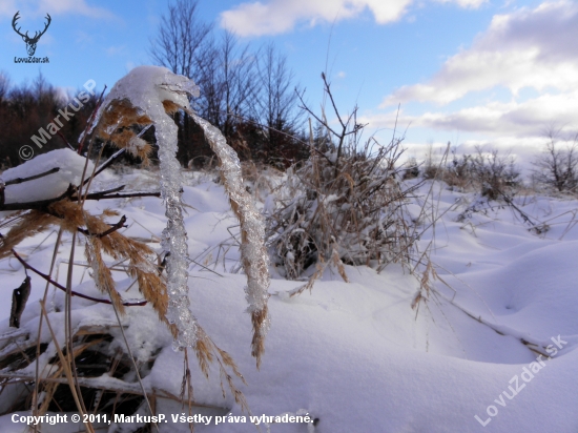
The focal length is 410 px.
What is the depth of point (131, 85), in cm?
32.4
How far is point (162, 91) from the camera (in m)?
0.326
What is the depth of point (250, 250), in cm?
32.0
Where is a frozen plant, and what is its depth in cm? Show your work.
Position in the image: (156, 110)
Endpoints: (135, 68), (259, 363)
Apparent span = sqrt((259 - 135)^2 + (363 - 68)^2) = 320 px
Real span: about 24.8 cm
Depth = focal length * real span / apparent span = 410 * 24.8 / 320 = 31.8 cm
